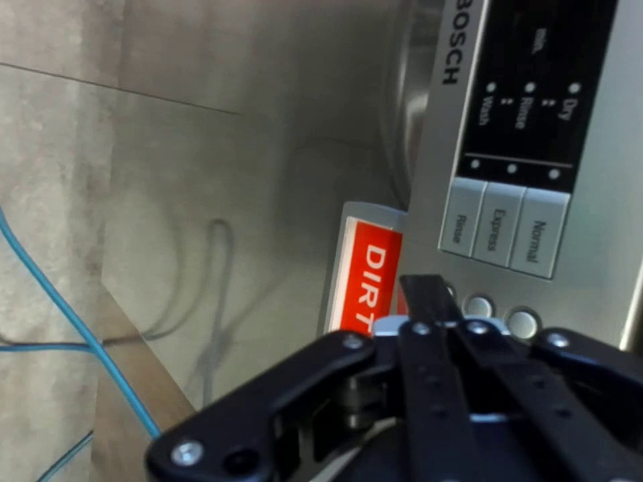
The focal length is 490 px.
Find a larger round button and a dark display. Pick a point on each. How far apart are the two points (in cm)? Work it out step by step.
Larger round button: pixel (521, 322), depth ~ 18.5 cm
Dark display: pixel (544, 39), depth ~ 17.9 cm
Difference in the image plane ~ 10.5 cm
Depth difference = 18.5 - 17.9 = 0.6 cm
Straight-line distance = sqrt(difference in the image plane**2 + depth difference**2) = sqrt(10.5**2 + 0.6**2) = 10.5 cm
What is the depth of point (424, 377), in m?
0.10
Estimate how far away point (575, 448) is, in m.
0.08
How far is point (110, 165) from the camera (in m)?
0.81
